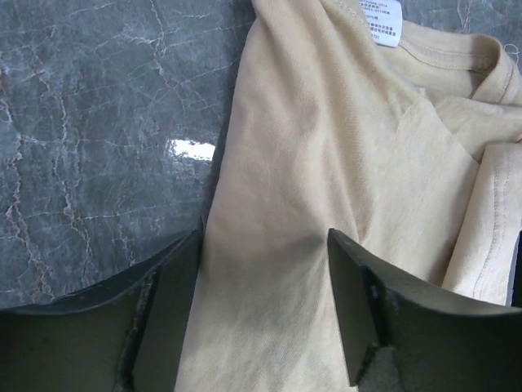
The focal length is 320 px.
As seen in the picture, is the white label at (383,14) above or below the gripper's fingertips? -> Above.
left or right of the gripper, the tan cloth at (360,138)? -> Right.
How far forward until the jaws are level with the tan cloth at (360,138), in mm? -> 43 mm.
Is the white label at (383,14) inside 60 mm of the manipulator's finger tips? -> No.
